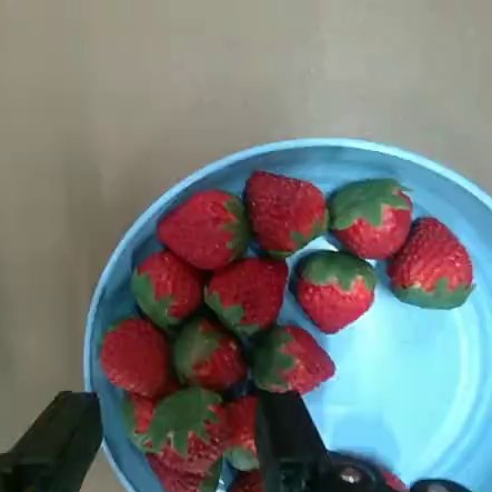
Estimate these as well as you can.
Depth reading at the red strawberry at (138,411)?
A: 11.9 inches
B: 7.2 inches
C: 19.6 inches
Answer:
B
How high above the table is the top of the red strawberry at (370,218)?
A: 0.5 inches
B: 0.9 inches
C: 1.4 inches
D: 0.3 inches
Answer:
C
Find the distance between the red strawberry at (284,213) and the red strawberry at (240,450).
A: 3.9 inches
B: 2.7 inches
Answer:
A
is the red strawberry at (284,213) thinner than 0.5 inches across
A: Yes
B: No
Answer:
B
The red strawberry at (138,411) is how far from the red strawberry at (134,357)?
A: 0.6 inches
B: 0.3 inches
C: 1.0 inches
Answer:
C
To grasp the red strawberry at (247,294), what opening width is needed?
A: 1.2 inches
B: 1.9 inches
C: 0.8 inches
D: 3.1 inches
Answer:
A
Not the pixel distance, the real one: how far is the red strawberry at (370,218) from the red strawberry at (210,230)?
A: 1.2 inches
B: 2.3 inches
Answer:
B
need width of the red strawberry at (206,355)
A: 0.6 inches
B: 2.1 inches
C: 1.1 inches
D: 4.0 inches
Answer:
C
